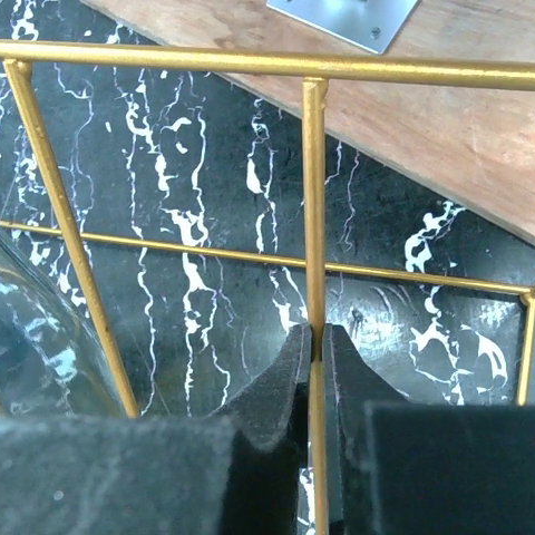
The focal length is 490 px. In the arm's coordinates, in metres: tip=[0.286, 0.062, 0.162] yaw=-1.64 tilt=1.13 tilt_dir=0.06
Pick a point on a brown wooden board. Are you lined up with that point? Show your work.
Brown wooden board: pixel (526, 155)
Spot straight below the gripper: (372, 360)
Error right in the image ≈ 0.098 m
Error up in the image ≈ 0.117 m
Image right, in the arm's axes = (cos(yaw), sin(yaw)) = (cos(-1.64), sin(-1.64)) = (-0.069, -0.998)
Image up, in the arm's axes = (-sin(yaw), cos(yaw)) = (0.998, -0.069)
Move = error right × image right + error up × image up = 0.098 × (-0.069, -0.998) + 0.117 × (0.998, -0.069) = (0.110, -0.106) m
Target = tip + move = (0.286, 0.062) + (0.110, -0.106) = (0.396, -0.044) m
Distance to move = √(0.110² + (-0.106)²) = 0.153 m
Lined up (within 0.02 m)? 0.153 ≥ 0.02, so no
